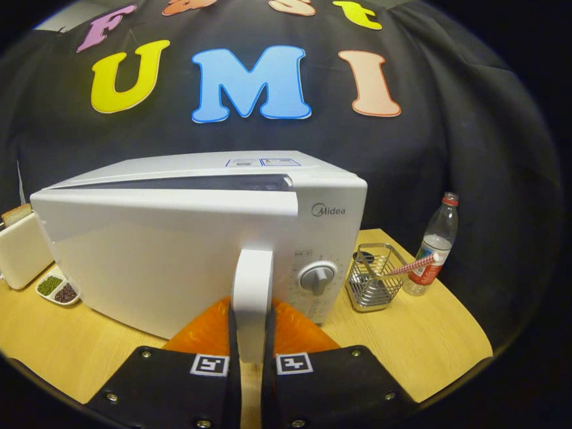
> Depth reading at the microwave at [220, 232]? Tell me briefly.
Close to 5.0 inches.
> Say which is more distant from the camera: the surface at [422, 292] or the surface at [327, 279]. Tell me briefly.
Looks like the surface at [422, 292].
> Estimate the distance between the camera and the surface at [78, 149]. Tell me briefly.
The depth is 17.3 inches.
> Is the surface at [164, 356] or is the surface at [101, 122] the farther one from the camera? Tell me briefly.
The surface at [101, 122] is more distant.
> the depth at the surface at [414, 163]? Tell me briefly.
It's 21.7 inches away.
